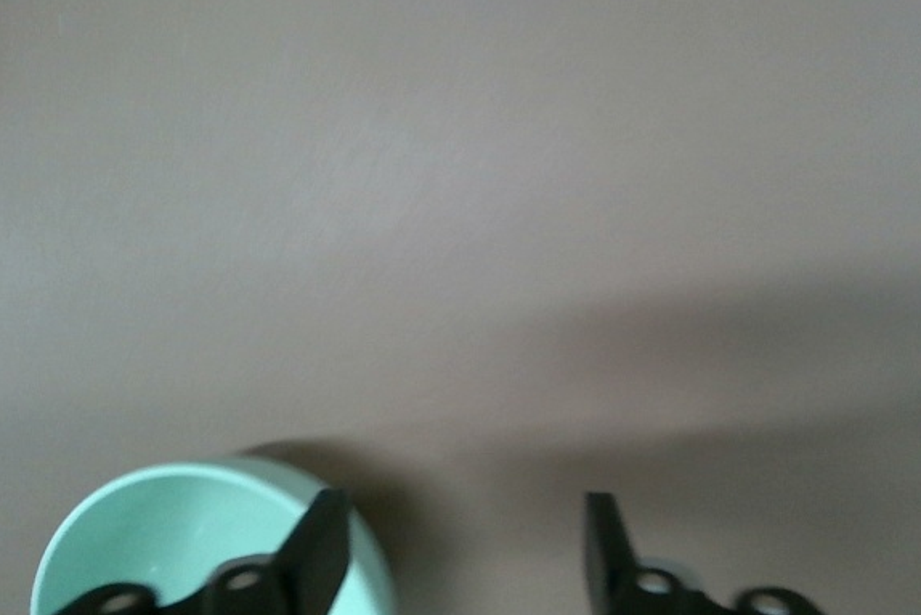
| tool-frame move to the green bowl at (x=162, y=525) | Left by 131 mm, down by 45 mm and forward by 86 mm |
